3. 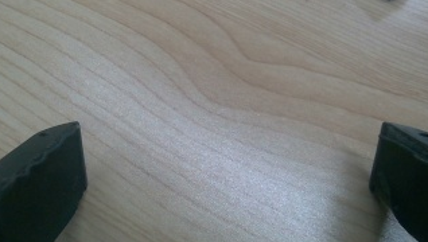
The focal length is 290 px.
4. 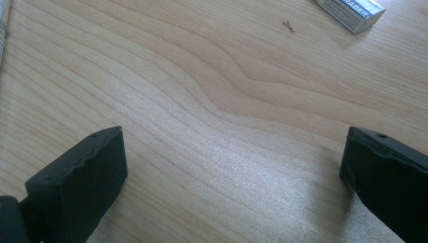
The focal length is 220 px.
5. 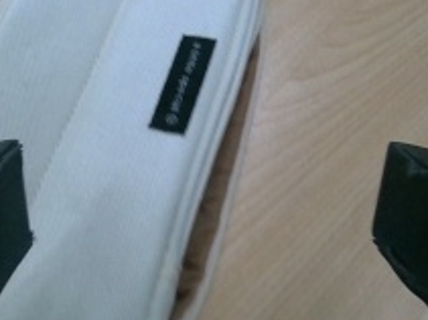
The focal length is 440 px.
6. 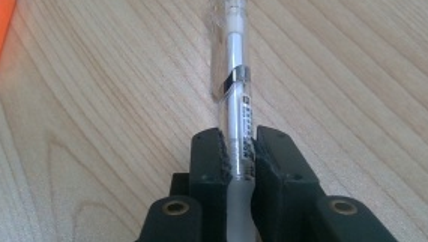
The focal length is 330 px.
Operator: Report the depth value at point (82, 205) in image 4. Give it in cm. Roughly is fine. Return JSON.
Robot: {"value_cm": 6}
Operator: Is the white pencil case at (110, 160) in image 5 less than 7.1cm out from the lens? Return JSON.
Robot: {"value": false}
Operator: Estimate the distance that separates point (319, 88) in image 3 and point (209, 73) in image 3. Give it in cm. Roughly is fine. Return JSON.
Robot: {"value_cm": 4}
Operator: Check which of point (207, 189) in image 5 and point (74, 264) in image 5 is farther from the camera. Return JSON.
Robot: {"value": "point (207, 189) in image 5"}
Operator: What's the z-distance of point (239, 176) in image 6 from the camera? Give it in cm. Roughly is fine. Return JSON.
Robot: {"value_cm": 9}
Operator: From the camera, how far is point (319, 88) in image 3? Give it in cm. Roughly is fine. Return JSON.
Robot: {"value_cm": 12}
